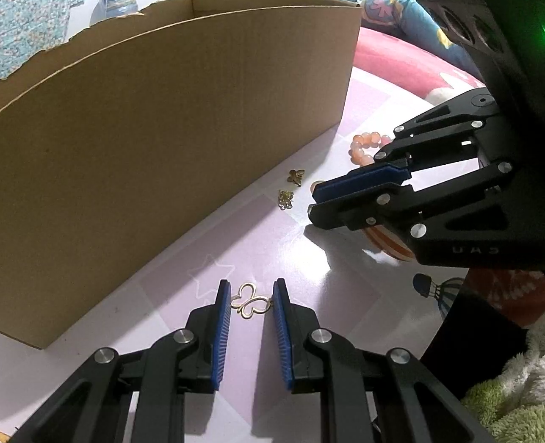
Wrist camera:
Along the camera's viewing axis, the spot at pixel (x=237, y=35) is 87 mm out.
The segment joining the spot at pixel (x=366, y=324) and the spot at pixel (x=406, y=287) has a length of 36 mm.
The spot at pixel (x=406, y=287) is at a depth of 135 mm.
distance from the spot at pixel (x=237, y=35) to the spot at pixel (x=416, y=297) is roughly 162 mm
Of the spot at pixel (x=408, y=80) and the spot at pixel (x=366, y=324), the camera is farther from the spot at pixel (x=408, y=80).
